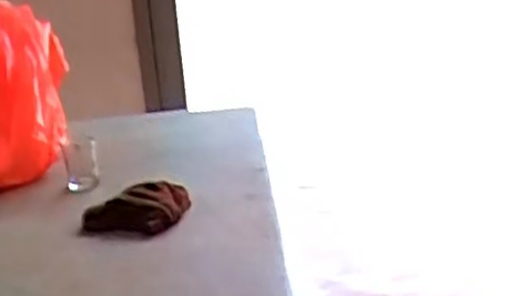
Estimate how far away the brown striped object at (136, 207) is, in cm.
108.9
